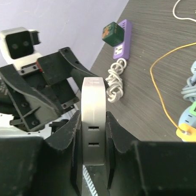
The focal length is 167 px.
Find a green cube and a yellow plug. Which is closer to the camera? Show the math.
Green cube: at (110, 33), depth: about 55.2 cm
Yellow plug: at (189, 132), depth: about 29.0 cm
Compare the depths: 29.0 < 55.2
Closer: yellow plug
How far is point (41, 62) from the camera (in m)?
0.270
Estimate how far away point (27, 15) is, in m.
0.626
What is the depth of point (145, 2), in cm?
59.6
